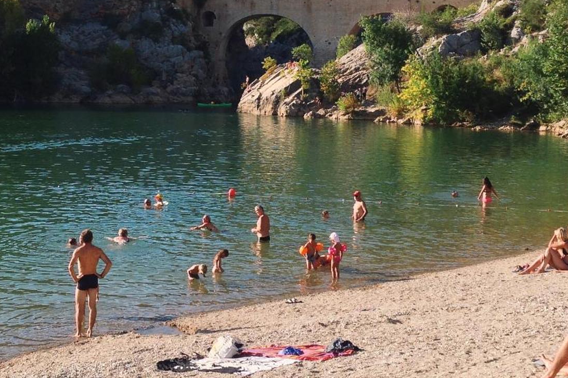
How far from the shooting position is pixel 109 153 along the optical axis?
41808 mm

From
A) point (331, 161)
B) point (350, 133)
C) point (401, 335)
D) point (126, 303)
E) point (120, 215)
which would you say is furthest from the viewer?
point (350, 133)

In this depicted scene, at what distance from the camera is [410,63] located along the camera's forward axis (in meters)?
65.0

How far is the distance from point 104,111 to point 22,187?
41179mm

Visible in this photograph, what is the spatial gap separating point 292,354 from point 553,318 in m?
3.95

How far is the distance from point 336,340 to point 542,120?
4732 cm

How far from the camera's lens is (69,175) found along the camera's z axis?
34.2m

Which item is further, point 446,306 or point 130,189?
point 130,189

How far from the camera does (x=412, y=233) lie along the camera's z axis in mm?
23049

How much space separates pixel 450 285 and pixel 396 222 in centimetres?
809

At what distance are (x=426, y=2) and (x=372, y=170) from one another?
46.3 m

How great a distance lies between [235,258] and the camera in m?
20.3

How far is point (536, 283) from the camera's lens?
16.0m

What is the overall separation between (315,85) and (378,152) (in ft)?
102

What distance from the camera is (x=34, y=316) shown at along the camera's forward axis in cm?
1546

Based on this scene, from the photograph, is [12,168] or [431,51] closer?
[12,168]

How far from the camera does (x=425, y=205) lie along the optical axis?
27.3 metres

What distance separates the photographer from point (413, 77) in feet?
205

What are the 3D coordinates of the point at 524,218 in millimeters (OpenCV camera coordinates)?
(6675, 830, 24968)

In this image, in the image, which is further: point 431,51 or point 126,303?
point 431,51

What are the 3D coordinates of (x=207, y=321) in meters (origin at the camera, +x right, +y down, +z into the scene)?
(-1.24, 2.17, 14.94)

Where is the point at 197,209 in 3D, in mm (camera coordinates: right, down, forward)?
(-2549, 609, 27141)

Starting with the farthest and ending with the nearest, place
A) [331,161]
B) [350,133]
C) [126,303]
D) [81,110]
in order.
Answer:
[81,110]
[350,133]
[331,161]
[126,303]
